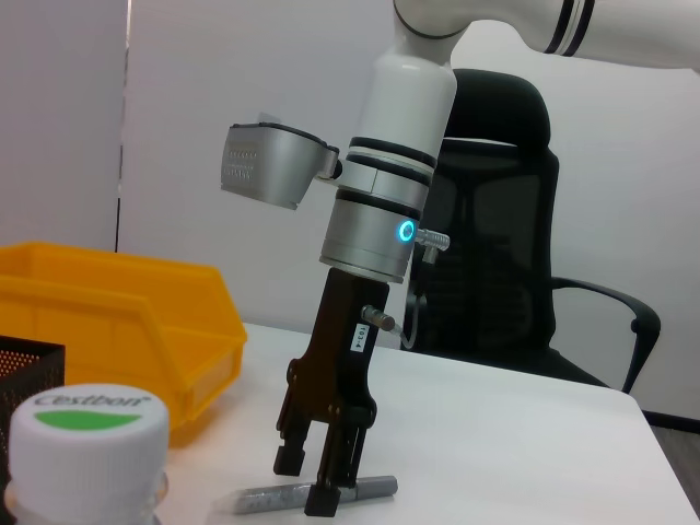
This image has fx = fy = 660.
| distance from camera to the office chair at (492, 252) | 72.7 in. |
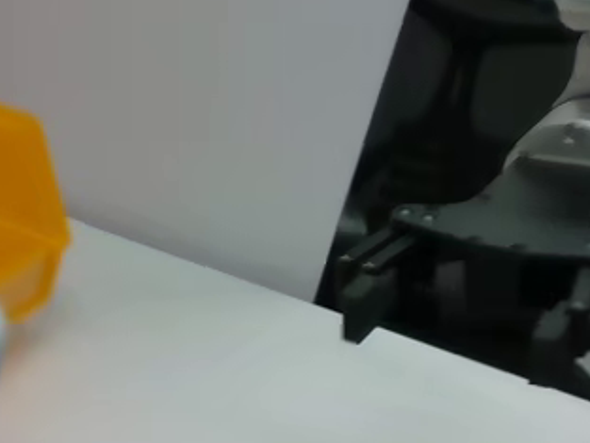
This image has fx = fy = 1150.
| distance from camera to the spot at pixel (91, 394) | 22.6 in. |
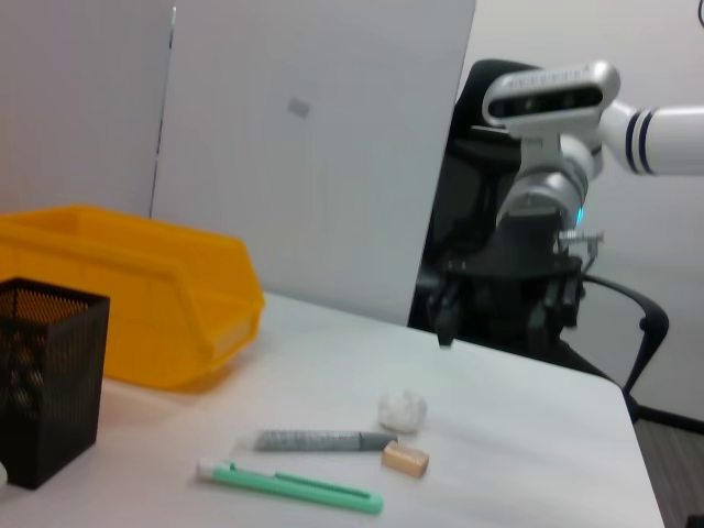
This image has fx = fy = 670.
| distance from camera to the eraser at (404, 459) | 19.9 in. |
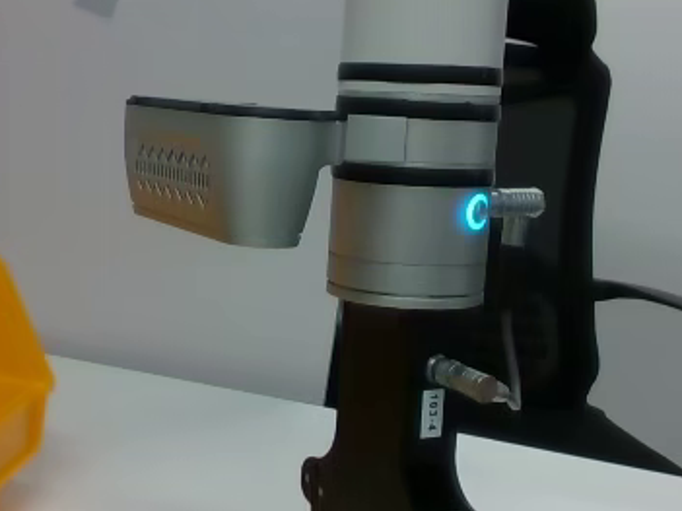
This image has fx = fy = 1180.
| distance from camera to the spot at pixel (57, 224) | 33.5 in. |
